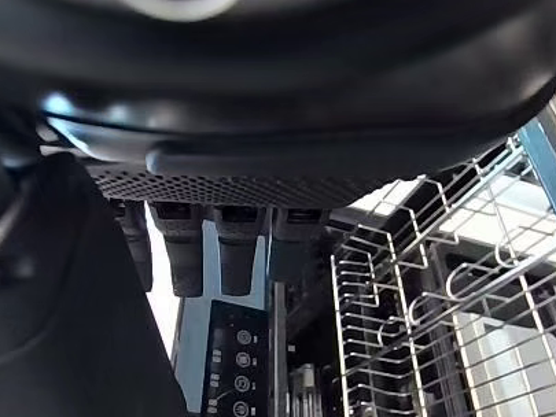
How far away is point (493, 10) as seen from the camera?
5.1 centimetres

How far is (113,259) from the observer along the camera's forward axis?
63mm

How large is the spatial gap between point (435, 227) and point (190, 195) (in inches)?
19.22

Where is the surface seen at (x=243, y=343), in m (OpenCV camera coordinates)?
(-0.035, 0.140, 0.411)

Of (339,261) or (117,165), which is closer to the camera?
(117,165)

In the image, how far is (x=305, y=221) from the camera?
13.6 cm

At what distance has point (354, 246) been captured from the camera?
1.904 ft

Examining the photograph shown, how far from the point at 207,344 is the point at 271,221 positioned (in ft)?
0.919

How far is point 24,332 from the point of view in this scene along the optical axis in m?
0.046

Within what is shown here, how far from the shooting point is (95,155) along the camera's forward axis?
0.200 ft

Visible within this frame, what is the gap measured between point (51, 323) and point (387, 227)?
0.562 m

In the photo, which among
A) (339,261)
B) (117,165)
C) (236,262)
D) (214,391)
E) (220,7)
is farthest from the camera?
(339,261)

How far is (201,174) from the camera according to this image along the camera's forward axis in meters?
0.067

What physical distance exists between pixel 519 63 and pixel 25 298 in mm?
68

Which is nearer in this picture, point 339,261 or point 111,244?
point 111,244

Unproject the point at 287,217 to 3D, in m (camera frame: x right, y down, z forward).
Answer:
(0.003, 0.003, 0.134)

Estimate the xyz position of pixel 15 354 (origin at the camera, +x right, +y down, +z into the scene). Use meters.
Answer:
(-0.032, 0.018, 0.046)

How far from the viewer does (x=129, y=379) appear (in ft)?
0.207

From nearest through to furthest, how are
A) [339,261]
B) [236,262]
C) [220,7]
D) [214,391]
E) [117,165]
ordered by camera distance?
[220,7] → [117,165] → [236,262] → [214,391] → [339,261]

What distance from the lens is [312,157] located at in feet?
0.214

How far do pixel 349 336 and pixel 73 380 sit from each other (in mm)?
481

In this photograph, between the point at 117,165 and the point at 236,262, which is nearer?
the point at 117,165

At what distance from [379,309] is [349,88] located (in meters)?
0.516
